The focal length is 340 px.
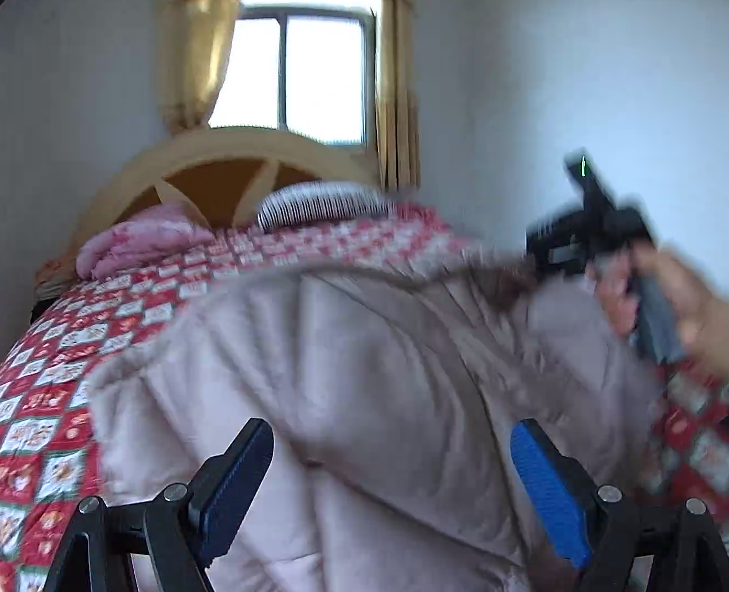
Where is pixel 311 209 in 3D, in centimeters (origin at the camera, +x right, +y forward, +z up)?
(-22.6, 141.9, 37.3)

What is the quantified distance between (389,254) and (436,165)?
1264 millimetres

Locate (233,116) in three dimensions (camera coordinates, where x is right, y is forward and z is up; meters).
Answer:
(-0.705, 1.545, 0.964)

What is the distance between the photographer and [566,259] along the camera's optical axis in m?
0.276

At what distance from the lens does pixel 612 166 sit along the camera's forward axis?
3.818ft

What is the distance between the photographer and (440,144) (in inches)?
77.70

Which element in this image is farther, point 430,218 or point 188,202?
point 430,218

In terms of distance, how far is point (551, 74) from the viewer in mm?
1298

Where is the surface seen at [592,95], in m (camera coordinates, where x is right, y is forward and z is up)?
(1.031, 1.131, 0.985)

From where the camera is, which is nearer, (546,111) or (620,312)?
(620,312)

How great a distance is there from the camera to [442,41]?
1.714 m

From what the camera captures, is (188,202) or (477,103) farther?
(477,103)

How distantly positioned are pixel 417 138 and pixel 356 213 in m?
0.681

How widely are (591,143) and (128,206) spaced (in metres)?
2.230

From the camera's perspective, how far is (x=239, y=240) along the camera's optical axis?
1.286 metres

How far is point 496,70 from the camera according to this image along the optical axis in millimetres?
1623

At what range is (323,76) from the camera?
166.2 centimetres

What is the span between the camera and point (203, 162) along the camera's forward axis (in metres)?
1.443

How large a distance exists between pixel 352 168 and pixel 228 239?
78.9cm

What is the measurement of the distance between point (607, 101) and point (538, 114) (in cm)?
44.2

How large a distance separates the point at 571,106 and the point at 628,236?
1.622 m

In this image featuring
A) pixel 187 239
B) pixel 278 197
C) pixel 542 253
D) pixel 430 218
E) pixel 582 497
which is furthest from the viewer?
pixel 430 218

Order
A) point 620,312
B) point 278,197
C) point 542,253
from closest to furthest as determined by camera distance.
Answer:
point 620,312, point 542,253, point 278,197
